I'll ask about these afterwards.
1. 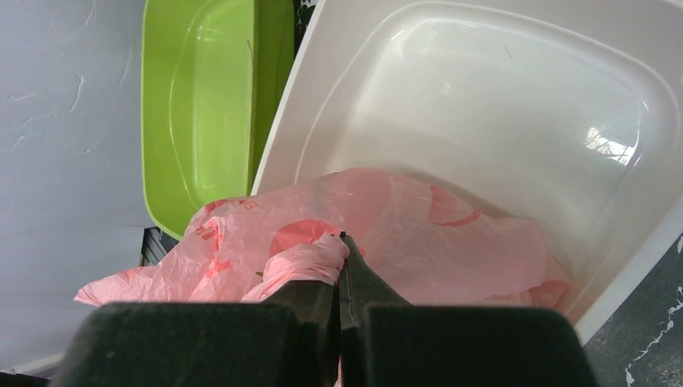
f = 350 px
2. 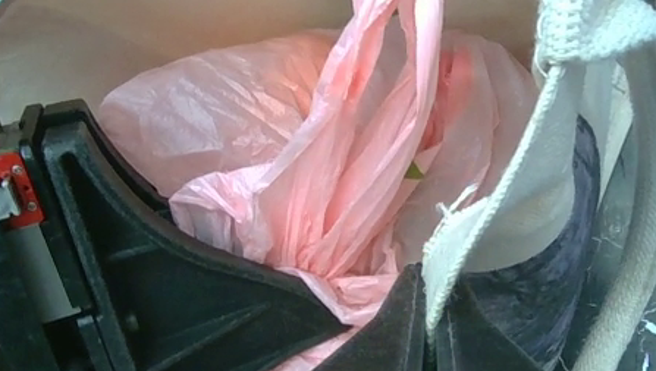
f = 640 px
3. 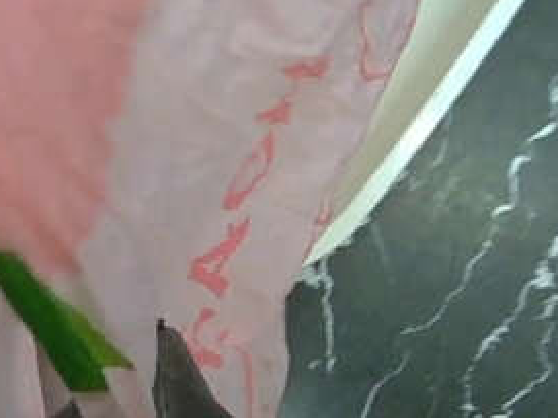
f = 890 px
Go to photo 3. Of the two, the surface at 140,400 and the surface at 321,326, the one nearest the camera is the surface at 140,400.
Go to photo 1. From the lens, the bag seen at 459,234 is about 22.1cm away.
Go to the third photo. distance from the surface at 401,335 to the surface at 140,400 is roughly 33.2cm
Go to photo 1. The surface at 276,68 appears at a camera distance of 37.9cm.
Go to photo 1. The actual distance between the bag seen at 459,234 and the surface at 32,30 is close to 59.6cm.
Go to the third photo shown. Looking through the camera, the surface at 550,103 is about 43.2cm away.
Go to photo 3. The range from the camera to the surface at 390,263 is 43.2cm.
